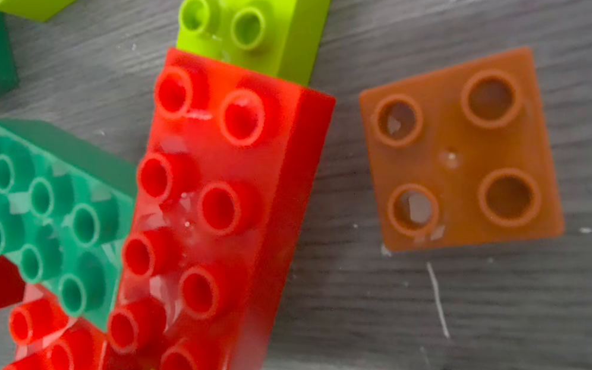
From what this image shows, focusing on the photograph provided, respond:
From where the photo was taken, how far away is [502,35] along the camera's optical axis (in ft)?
0.290

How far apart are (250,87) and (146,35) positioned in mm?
76

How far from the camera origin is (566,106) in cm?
8.5

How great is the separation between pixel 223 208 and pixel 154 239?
16 mm

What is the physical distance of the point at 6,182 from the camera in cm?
11.3

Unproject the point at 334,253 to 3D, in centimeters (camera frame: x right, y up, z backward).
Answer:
(1.0, -1.7, -11.1)

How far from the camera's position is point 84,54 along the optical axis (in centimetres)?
14.9

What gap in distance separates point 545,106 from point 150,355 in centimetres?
10.1

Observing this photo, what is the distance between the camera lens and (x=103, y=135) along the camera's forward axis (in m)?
0.147

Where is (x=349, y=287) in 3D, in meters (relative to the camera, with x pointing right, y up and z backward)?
(0.014, -0.026, -0.110)

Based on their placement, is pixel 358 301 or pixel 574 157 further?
pixel 358 301

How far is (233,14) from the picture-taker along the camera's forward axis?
94 millimetres

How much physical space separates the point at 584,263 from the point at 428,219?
3.6cm

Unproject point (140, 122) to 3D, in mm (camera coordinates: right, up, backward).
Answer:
(-55, 21, -138)

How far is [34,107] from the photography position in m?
0.165

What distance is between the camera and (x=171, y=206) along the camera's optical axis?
8.8cm

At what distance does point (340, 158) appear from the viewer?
10.7 centimetres

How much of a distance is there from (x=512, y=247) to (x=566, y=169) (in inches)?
0.76

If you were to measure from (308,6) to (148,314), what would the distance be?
0.075 meters

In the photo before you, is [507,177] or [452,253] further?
[452,253]
